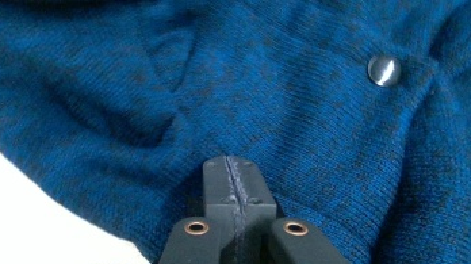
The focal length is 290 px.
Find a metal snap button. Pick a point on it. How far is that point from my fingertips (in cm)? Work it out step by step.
Where the fingertips would meet: pixel (228, 179), depth ≈ 11.2 cm
Metal snap button: pixel (383, 68), depth ≈ 13.6 cm
Forward = object depth - fingertip depth = 13.6 - 11.2 = 2.4 cm
Right of the fingertips ≈ 7.5 cm
Down from the fingertips ≈ -5.0 cm
Distance = √(forward² + right² + down²) = √(2.4² + 7.5² + (-5.0)²) = 9.3 cm
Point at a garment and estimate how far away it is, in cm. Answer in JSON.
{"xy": [293, 102], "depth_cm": 13.2}
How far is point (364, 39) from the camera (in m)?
0.125
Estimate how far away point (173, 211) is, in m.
0.095
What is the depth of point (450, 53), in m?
0.141
